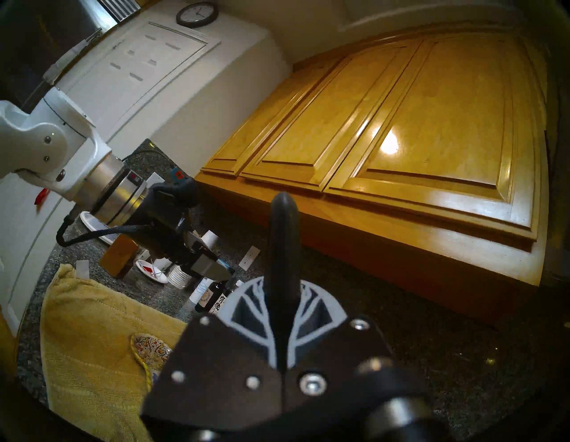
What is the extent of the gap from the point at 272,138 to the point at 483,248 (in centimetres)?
77.0

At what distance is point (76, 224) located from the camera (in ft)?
2.235

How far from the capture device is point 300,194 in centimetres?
58.8

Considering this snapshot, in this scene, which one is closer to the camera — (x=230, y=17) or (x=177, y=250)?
(x=177, y=250)

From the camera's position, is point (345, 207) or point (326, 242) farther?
point (326, 242)

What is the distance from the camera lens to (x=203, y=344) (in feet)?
0.219

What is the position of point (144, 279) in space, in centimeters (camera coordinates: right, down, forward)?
(-50.6, 22.2, 75.3)

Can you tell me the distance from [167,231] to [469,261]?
421 millimetres

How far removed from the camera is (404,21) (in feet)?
2.704

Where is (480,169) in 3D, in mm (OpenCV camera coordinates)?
(350, -88, 325)

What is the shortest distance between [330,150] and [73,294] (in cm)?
70.1

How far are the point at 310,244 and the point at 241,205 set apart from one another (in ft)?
1.133

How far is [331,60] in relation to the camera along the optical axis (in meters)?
1.132

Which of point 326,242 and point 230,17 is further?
point 230,17

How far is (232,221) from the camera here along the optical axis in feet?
4.015

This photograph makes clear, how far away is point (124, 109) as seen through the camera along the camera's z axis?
1015mm

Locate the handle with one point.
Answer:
[282,247]

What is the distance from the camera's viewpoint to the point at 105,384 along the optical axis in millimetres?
239
